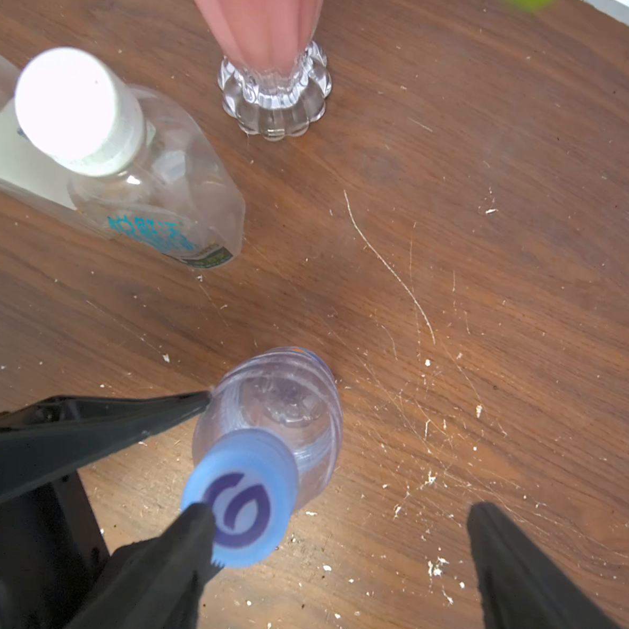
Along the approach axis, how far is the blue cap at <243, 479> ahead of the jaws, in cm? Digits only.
1.3
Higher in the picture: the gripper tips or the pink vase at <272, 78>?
the pink vase at <272, 78>
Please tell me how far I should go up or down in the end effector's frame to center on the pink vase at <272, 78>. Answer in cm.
11.8 up
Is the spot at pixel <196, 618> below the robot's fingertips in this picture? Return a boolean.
true
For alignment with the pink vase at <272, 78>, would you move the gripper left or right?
left
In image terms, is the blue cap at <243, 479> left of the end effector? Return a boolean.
true
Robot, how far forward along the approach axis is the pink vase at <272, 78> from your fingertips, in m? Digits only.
0.236
